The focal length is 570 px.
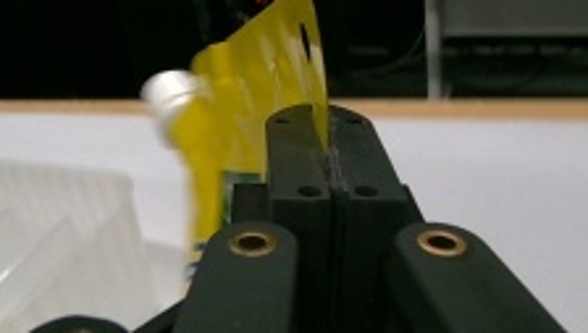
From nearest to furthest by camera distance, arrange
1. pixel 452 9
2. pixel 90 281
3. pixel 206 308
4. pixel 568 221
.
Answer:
1. pixel 206 308
2. pixel 90 281
3. pixel 568 221
4. pixel 452 9

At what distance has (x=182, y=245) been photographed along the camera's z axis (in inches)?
15.96

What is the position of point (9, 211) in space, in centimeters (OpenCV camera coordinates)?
(-18.9, 3.0, 37.0)

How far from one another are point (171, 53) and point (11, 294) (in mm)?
1390

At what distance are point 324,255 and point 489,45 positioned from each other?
2127 millimetres

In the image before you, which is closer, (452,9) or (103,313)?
(103,313)

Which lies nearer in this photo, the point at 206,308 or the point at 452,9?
the point at 206,308

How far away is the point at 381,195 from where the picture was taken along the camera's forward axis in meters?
0.081

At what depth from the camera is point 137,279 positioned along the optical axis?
12.60 inches

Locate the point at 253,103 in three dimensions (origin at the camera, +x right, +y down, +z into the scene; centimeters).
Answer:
(-1.1, -1.6, 14.4)

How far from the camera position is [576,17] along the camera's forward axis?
158.4 centimetres

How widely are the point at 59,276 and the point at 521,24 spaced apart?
5.384 feet

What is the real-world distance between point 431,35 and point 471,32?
0.133m

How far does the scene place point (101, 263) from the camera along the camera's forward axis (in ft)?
0.943

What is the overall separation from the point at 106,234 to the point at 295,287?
24.2 centimetres

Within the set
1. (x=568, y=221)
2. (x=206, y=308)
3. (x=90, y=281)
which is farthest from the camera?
(x=568, y=221)

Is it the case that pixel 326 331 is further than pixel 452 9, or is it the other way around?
pixel 452 9

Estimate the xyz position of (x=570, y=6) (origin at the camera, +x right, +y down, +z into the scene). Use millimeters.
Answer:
(757, -441, 1574)

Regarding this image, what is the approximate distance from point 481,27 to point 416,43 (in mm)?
302

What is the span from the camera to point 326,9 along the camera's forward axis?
1.705 m

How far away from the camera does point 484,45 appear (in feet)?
6.693

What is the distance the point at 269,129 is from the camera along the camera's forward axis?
105mm

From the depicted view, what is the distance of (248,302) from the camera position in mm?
62
